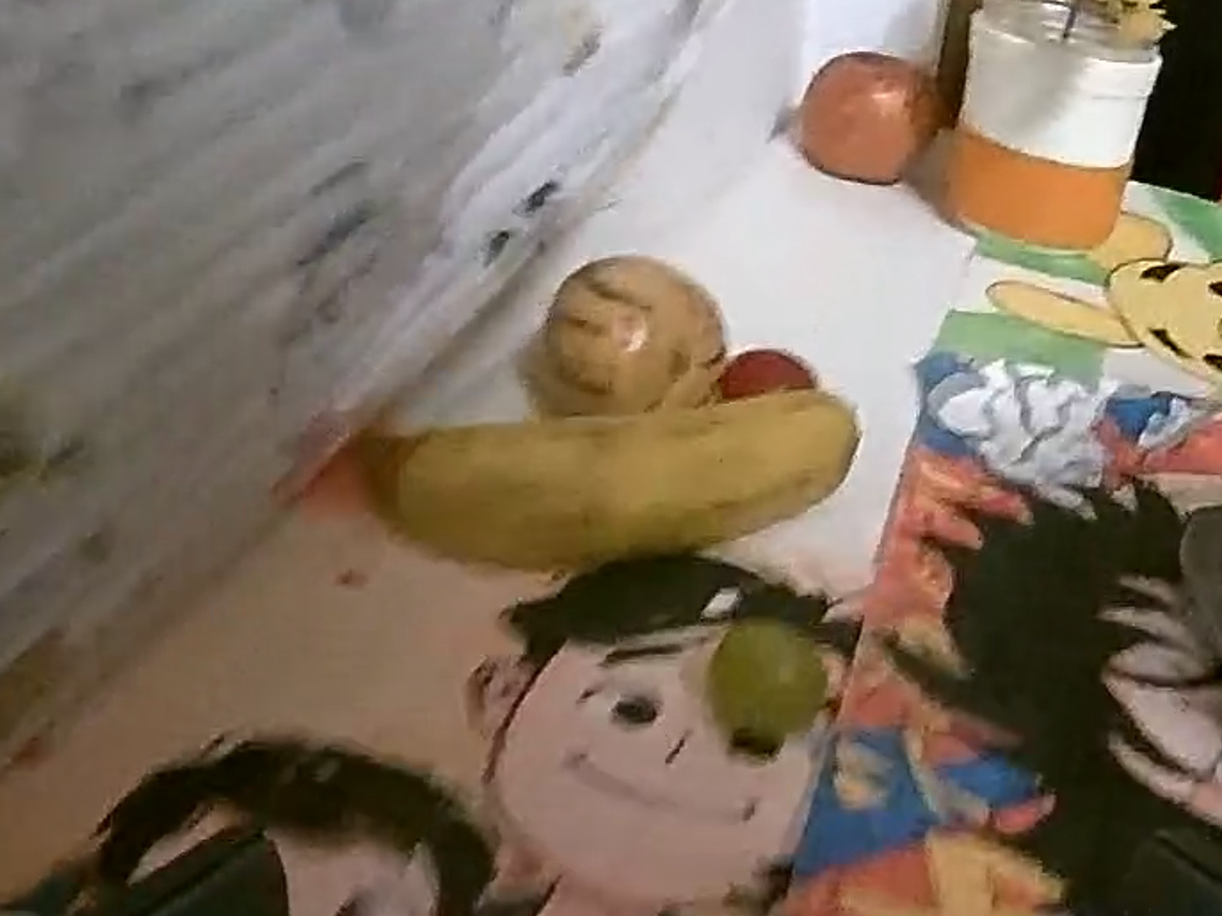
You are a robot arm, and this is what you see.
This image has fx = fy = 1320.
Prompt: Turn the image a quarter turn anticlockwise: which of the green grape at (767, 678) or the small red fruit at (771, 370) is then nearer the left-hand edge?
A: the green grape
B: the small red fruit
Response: B: the small red fruit

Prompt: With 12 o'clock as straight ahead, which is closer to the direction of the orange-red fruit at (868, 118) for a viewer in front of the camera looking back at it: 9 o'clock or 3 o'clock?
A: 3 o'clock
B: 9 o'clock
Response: B: 9 o'clock

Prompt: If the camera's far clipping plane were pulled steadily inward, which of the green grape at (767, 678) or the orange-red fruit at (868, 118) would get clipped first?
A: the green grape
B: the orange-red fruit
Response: B: the orange-red fruit

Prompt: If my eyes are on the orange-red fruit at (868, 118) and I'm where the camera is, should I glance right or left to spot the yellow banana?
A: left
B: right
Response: A: left

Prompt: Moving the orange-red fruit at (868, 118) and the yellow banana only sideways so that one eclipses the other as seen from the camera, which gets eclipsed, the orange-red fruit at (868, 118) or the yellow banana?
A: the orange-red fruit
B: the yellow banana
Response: A: the orange-red fruit

